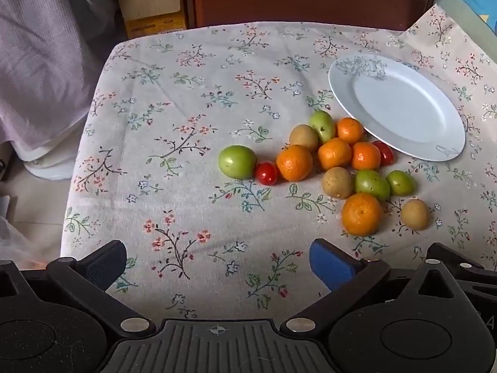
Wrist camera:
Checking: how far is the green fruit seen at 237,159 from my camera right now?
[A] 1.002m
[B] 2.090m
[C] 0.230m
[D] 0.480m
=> [C]
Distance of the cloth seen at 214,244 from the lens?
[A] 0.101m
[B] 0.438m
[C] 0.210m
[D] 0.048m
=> [C]
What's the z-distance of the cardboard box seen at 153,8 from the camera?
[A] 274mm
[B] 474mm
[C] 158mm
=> [B]
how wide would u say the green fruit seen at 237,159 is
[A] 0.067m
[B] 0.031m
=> [B]
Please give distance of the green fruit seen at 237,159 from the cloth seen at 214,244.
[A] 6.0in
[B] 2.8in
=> [B]
